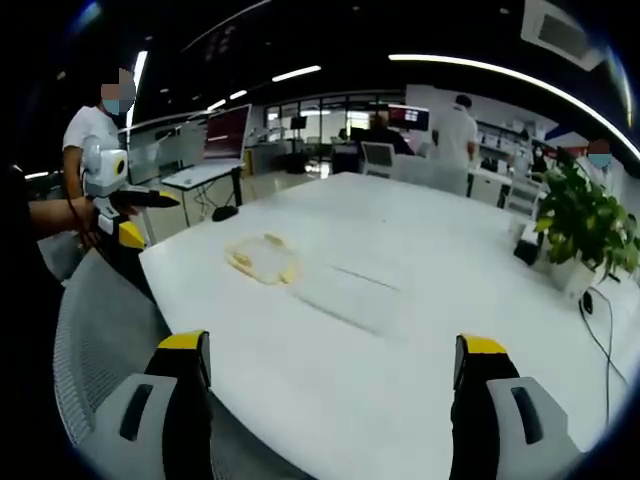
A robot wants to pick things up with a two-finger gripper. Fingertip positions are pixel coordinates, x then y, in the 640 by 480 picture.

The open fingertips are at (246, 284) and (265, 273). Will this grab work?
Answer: No

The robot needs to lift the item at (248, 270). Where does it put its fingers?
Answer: [[227, 261], [258, 271]]

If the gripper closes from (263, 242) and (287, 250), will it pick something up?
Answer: Yes

